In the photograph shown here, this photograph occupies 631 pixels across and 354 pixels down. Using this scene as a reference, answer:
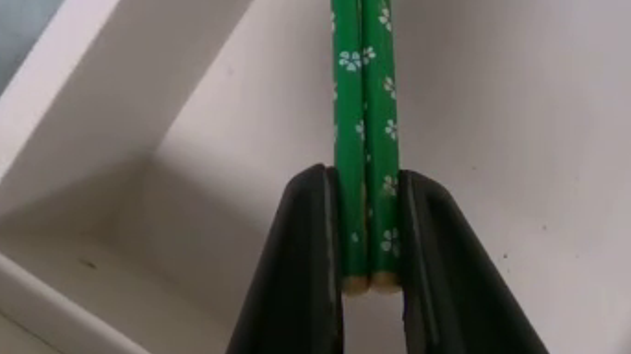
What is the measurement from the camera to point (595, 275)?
0.37 metres

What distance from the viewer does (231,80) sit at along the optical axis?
1.205 ft

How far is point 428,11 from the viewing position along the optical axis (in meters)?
0.38

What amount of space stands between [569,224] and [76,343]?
28.9 centimetres

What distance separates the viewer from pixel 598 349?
0.36 metres

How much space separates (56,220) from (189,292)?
0.09 meters

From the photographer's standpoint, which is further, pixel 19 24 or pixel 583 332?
pixel 19 24

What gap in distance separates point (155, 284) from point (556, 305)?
0.24 metres

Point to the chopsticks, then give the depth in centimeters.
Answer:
(362, 115), 12.6 centimeters

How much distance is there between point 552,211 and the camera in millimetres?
371

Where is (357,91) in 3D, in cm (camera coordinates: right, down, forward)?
(0.9, -1.8, 12.7)

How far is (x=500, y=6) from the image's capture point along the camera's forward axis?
0.38 meters

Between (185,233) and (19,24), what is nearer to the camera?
(185,233)

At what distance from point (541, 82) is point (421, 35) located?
3.18 inches

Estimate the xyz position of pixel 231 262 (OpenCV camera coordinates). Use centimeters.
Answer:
(-5.0, 5.1, 35.9)

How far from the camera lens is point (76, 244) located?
12.17 inches

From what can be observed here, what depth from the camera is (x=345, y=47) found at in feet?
0.43
